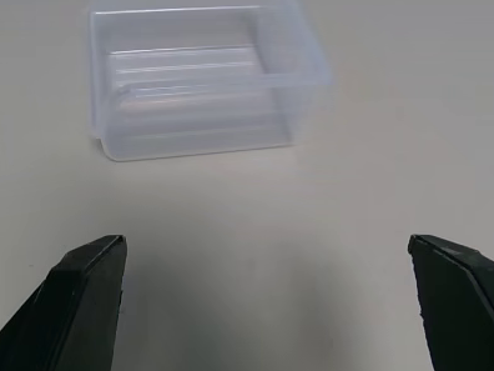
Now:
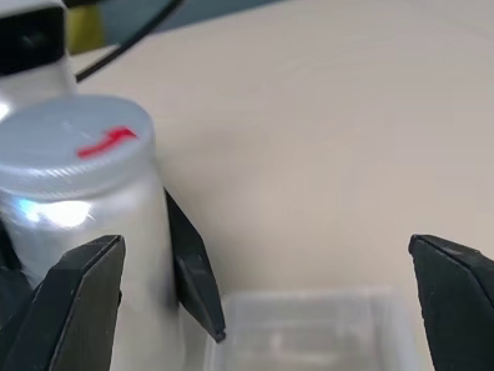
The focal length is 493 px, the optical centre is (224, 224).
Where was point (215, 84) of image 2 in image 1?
out of view
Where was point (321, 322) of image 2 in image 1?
[198, 37]
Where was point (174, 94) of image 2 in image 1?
out of view
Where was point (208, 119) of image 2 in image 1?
out of view
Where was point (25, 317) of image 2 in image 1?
on the gripper
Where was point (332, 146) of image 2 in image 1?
out of view
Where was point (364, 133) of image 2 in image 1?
out of view
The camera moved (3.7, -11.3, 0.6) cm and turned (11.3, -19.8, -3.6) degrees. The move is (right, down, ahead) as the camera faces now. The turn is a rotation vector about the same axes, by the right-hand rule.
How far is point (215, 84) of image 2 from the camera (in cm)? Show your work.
In image 1: out of view, so can't triangulate
Depth: about 60.3 cm
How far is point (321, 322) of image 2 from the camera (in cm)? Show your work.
In image 1: (198, 37)
Lens distortion: small
Without the rotation = (198, 37) rotated by (-11.3, 19.8, 3.6) degrees = (379, 141)
Disparity in y = 141 - 322 = -181 px
Pixels from centre = 141 - 224 = -83 px
Depth = (focal length * move down - pixels from centre * move ahead) / disparity = (493 * (-11.3) - (-83) * 0.6) / (-181) = (-5570.9 - (-49.8)) / (-181) = -5521.1 / (-181) = 30.5 cm
